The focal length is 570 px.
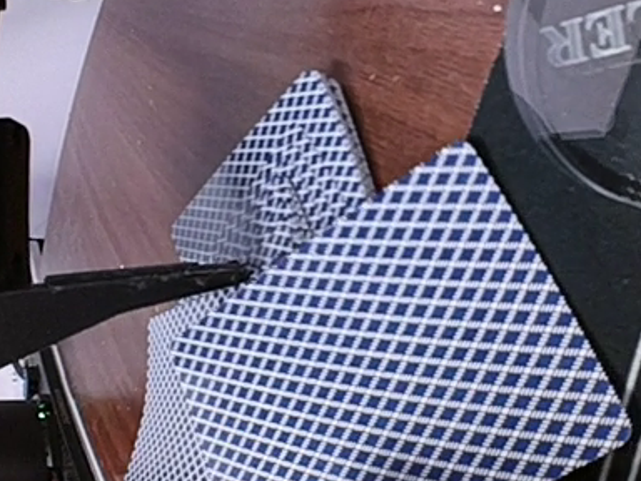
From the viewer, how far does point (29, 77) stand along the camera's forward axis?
15.93 inches

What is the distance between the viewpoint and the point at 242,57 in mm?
186

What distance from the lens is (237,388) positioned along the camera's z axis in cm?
12.8

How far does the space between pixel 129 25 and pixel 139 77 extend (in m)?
0.055

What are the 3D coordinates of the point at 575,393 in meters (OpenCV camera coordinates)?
(0.039, 0.025, 0.081)

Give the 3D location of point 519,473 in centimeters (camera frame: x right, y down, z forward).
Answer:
(3.1, 3.8, 8.2)

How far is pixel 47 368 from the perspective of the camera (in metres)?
0.363

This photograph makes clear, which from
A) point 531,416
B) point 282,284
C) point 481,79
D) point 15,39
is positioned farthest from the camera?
point 15,39

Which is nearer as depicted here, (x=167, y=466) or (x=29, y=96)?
(x=167, y=466)

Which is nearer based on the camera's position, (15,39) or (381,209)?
(381,209)

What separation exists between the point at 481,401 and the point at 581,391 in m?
0.017

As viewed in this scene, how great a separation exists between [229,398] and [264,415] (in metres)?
0.012

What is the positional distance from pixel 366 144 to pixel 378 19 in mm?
33

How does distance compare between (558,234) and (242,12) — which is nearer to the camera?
(558,234)

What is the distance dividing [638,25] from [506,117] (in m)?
0.031

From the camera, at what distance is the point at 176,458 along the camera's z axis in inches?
6.62

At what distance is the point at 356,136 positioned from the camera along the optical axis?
0.135 meters

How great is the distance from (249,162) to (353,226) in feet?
0.165

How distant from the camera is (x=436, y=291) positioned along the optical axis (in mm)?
101

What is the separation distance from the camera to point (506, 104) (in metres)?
0.099

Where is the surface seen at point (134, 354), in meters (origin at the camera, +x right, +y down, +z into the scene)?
(-0.084, 0.051, 0.243)

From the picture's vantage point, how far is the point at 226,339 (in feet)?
0.445

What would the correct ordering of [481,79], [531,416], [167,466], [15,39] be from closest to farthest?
[531,416] < [481,79] < [167,466] < [15,39]
